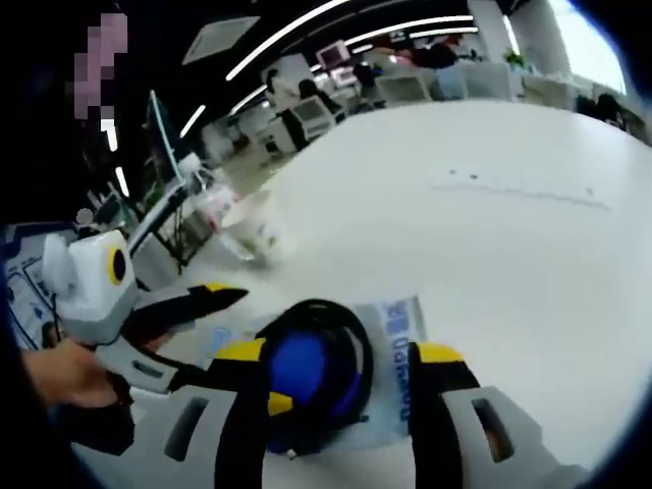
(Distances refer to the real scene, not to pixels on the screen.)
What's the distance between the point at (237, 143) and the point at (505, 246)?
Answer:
about 227.1 inches
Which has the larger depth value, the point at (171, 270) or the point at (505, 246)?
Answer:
the point at (171, 270)
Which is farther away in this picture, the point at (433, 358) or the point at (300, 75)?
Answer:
the point at (300, 75)
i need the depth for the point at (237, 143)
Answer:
about 179.6 inches
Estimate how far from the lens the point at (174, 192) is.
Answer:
about 14.0 inches
